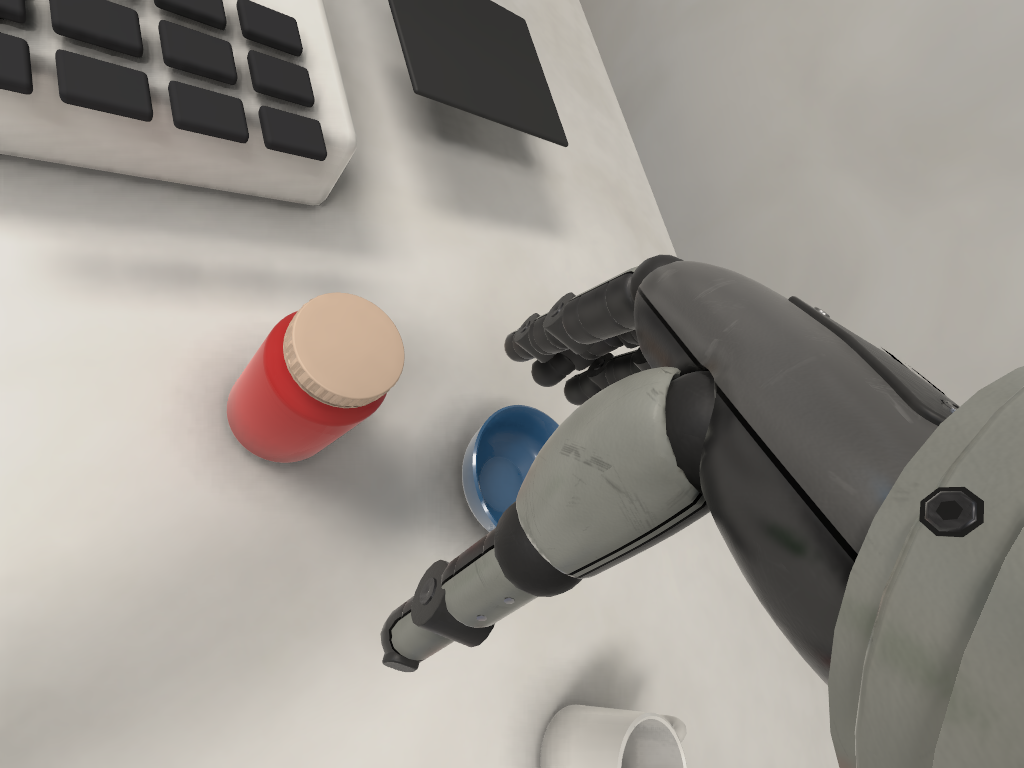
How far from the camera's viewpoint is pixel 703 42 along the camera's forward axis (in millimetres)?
1062

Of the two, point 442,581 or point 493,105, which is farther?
point 493,105

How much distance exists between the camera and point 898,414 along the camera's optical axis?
57 mm

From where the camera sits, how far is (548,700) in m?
0.437

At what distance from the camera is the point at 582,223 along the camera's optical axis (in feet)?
2.387

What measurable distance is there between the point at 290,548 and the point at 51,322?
0.657 ft

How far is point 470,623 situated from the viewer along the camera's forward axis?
0.344 ft

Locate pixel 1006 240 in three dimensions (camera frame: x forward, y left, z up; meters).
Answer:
(0.751, -0.715, 0.208)

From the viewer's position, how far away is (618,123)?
36.01 inches

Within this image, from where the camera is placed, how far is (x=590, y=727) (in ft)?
1.294

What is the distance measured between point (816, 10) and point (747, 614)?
100.7 cm

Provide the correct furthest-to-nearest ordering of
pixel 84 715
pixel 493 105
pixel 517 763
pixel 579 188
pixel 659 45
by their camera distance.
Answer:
pixel 659 45
pixel 579 188
pixel 493 105
pixel 517 763
pixel 84 715

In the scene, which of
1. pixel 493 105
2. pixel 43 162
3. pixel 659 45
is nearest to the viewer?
pixel 43 162

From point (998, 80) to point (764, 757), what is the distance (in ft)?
3.167

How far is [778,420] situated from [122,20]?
406 mm

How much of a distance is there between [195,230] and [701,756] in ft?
2.178

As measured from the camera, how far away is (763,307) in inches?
3.16

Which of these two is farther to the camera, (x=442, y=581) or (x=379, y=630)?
(x=379, y=630)

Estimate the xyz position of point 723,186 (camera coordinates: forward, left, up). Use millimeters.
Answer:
(1051, -428, 400)

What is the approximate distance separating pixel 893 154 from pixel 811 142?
0.134 m

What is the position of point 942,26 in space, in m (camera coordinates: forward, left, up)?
(0.788, -0.653, 0.542)

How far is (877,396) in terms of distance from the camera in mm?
60
